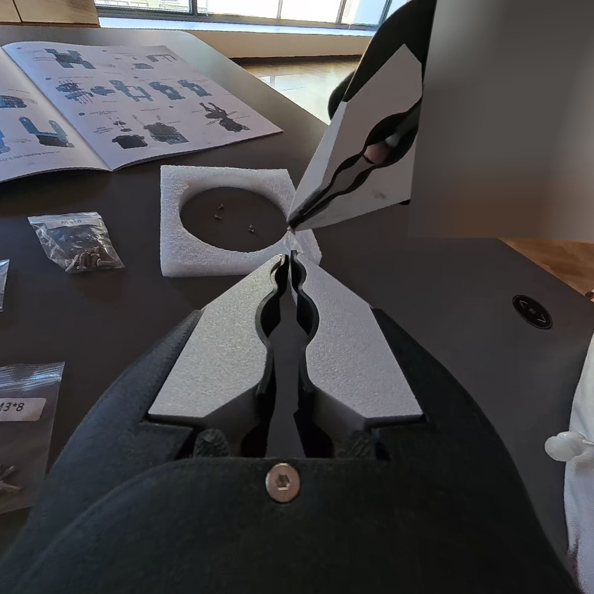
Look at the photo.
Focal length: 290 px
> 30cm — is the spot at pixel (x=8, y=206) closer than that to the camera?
Yes.
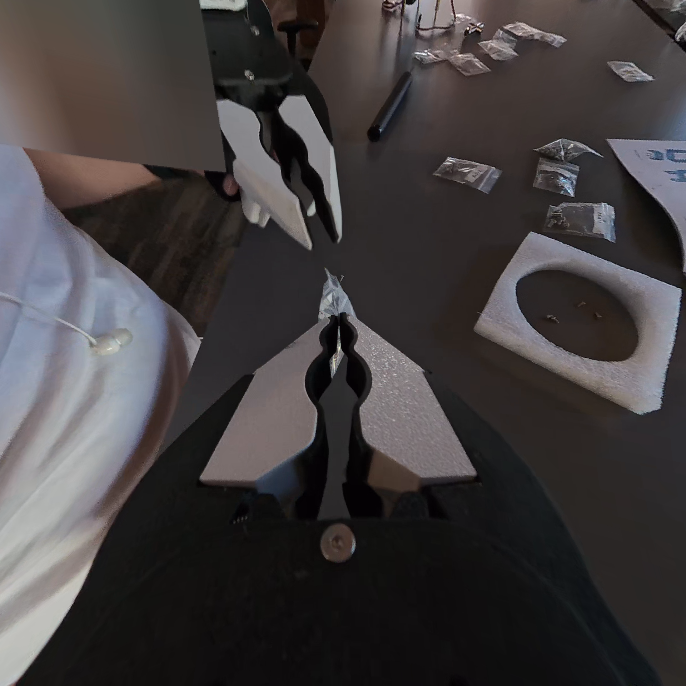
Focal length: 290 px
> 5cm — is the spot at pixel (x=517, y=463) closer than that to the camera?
No.
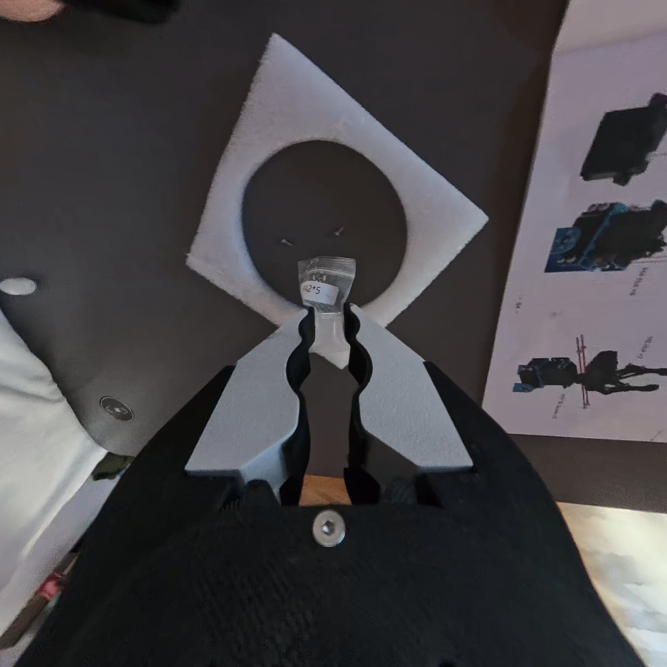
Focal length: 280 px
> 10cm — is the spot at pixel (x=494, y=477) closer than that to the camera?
Yes.
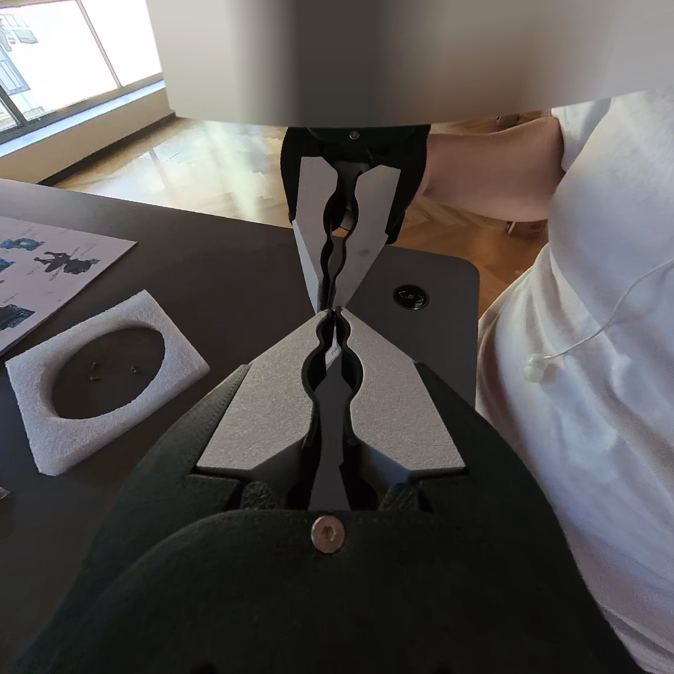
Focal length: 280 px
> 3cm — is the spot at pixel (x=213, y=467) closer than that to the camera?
No.
